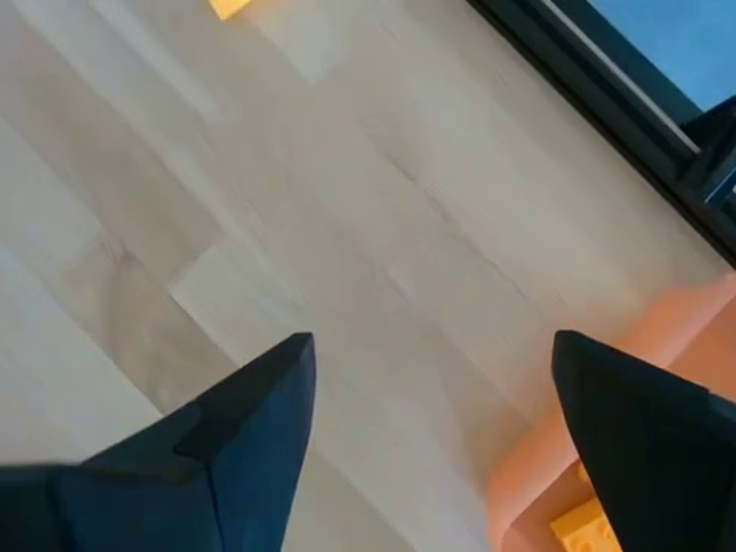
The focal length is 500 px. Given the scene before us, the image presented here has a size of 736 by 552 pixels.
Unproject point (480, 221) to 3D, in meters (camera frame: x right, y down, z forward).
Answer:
(0.065, -0.031, 0.284)

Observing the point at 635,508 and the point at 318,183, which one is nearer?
the point at 635,508

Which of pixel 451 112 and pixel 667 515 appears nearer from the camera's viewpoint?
pixel 667 515

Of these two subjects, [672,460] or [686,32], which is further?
[686,32]

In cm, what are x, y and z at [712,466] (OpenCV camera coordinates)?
(4.2, 2.4, 5.9)

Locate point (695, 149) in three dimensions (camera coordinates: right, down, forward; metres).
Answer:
(0.183, -0.071, 0.268)

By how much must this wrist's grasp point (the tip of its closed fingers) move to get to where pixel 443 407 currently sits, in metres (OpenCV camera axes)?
(0.028, 0.056, 0.170)

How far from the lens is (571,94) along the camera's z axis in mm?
282

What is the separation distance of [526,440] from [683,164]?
0.178m

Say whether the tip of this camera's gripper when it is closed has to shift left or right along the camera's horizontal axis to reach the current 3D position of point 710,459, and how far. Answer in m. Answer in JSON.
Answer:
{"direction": "right", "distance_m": 0.028}

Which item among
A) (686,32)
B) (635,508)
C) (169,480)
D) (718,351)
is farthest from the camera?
(686,32)

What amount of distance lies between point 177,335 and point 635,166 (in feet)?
0.919

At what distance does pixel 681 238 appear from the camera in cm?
28.3

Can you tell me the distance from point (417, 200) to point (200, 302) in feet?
0.447

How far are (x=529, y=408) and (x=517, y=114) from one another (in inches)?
6.73

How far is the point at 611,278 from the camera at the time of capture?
28.2 cm

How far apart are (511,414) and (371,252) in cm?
12.2

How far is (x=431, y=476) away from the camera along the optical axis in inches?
10.89

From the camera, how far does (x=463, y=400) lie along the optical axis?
10.98 inches

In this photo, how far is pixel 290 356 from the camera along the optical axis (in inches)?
3.66

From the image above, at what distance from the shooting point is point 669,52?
113.7cm

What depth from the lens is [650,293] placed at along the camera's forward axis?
0.925ft

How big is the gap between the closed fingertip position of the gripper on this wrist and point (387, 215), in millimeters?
183

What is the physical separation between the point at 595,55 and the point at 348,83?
140mm

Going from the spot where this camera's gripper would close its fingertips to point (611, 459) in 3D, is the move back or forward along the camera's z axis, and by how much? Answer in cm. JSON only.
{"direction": "back", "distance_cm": 2.7}

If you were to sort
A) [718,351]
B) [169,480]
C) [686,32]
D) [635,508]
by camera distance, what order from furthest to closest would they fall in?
[686,32], [718,351], [635,508], [169,480]

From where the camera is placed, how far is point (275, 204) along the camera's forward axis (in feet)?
0.934
